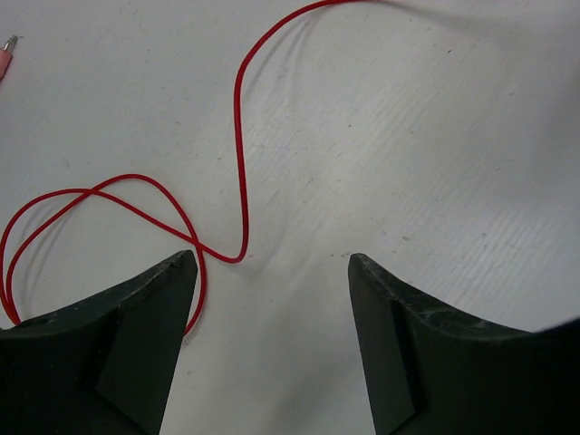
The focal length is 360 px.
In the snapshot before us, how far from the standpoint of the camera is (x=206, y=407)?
0.213m

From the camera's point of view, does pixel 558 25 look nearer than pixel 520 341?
No

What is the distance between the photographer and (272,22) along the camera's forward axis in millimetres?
223

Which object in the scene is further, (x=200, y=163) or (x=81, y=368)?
(x=200, y=163)

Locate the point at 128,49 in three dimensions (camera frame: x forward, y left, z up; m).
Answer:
(0.246, 0.108, 0.120)

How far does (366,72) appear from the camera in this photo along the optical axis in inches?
8.17

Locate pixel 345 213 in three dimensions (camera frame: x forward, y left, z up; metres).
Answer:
(0.204, -0.036, 0.004)

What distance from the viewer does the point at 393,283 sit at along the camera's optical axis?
0.106 meters

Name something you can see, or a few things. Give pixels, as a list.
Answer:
- cable (239, 136)

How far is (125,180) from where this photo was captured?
23.8cm

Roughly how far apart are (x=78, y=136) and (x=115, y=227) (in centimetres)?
7.3

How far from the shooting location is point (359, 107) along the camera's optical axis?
0.678ft

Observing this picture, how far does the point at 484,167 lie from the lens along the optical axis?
7.44 inches

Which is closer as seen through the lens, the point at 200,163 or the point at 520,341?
the point at 520,341

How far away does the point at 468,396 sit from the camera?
57mm

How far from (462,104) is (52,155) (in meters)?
0.272

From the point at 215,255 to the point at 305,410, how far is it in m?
0.103

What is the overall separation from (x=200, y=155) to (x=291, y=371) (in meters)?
0.142
